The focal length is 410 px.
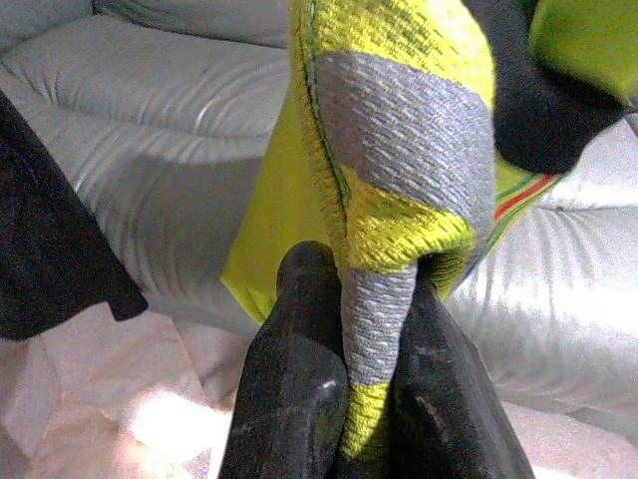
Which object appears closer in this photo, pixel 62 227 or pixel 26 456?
pixel 62 227

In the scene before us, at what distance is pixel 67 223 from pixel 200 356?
0.44m

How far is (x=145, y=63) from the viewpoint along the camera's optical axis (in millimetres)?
663

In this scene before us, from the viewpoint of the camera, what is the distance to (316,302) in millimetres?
68

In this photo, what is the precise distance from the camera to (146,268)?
0.49 m

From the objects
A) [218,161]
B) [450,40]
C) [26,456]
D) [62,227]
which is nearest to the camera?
[450,40]

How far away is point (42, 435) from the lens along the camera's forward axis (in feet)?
2.33

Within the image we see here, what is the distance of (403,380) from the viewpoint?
57mm

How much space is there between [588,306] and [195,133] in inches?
21.62

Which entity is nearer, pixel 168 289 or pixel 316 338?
pixel 316 338

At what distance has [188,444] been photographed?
71.2 cm

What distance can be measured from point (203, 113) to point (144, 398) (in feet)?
1.76

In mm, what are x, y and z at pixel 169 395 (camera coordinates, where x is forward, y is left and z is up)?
(759, 290, -298)

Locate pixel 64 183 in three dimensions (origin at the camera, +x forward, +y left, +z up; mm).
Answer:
(419, 271, 57)

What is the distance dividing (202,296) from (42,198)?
203 mm

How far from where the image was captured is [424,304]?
6.8 centimetres

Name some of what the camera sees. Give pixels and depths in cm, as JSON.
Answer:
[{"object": "yellow-green garment", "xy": [399, 120], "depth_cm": 5.5}]

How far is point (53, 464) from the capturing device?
686 mm
